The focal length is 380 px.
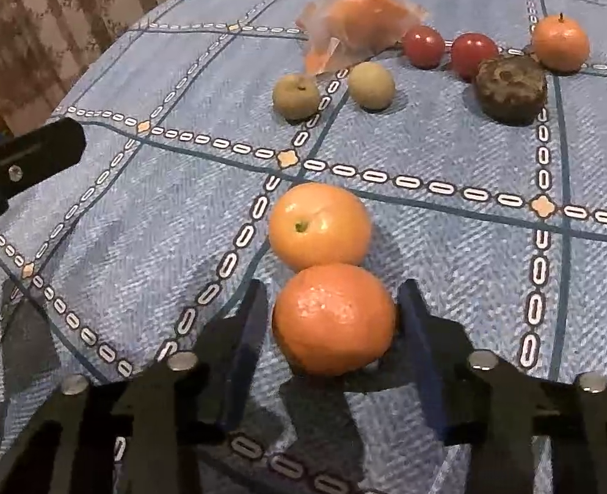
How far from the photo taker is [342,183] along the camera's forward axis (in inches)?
6.99

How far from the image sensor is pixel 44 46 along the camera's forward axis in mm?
951

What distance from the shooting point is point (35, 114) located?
1.213m

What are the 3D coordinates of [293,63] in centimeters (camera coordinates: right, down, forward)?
(-0.9, -12.9, 24.4)

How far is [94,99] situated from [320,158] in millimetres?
238

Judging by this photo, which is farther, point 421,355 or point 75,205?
point 75,205

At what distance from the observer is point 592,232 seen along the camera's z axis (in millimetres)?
126

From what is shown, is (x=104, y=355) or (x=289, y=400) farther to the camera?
(x=104, y=355)

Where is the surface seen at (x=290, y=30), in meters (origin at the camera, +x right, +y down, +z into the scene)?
(-0.013, -0.178, 0.274)

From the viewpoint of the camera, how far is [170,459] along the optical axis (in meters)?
0.056

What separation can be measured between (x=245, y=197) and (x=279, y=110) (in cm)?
5.8

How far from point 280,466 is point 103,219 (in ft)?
0.560

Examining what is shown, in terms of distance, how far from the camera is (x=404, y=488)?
9.8 cm

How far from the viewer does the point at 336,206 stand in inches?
5.03

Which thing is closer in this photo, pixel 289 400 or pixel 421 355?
pixel 421 355

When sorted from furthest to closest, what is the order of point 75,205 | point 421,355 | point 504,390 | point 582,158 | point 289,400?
point 75,205, point 582,158, point 289,400, point 421,355, point 504,390

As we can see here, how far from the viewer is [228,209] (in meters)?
0.185

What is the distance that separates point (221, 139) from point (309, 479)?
0.606 ft

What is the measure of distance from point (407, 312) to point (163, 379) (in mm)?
69

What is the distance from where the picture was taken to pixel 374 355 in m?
0.107

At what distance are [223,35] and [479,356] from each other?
32.2 centimetres

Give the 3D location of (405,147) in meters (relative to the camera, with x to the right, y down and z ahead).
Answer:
(0.051, -0.050, 0.179)

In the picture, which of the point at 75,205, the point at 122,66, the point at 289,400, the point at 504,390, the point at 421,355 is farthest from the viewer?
the point at 122,66
